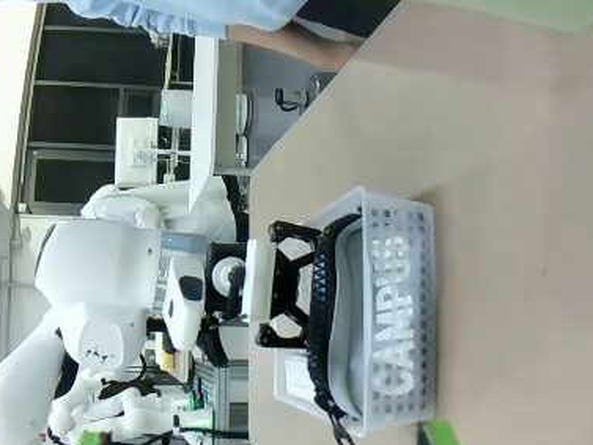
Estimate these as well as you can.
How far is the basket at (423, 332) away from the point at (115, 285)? ~305 millimetres
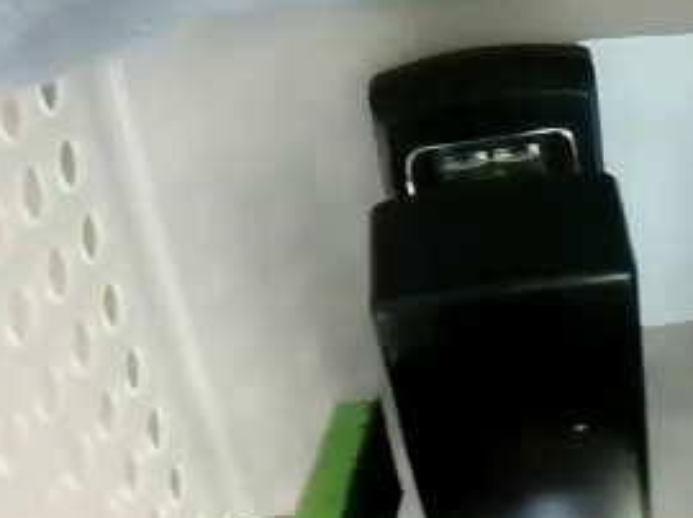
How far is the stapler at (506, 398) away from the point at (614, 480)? ~20 millimetres
